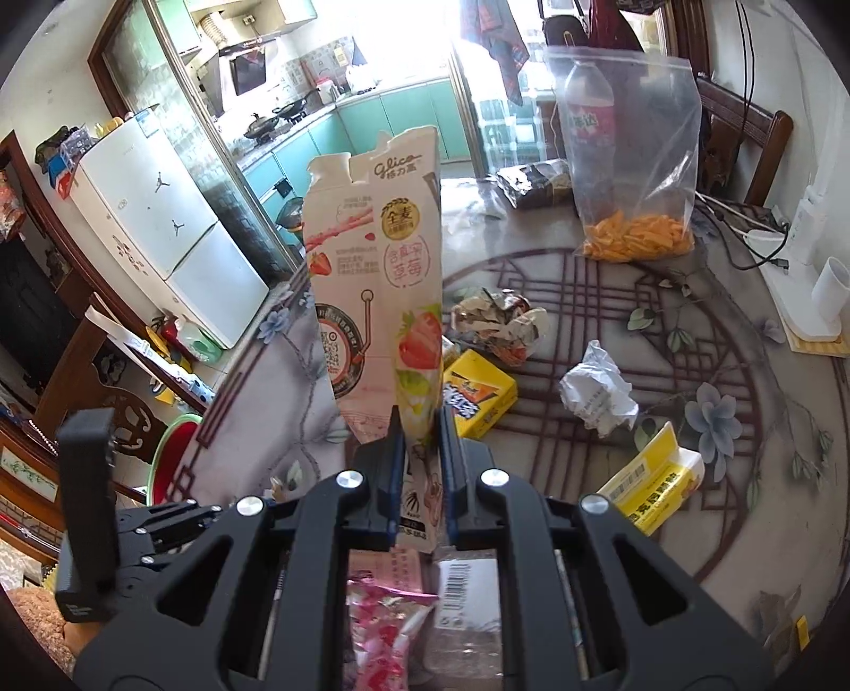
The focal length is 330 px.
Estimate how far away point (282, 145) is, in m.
1.83
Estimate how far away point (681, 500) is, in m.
0.16
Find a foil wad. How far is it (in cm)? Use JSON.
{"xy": [500, 322], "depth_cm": 28.1}
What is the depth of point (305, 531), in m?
0.06
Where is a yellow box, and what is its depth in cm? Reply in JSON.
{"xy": [651, 487], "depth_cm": 17.6}
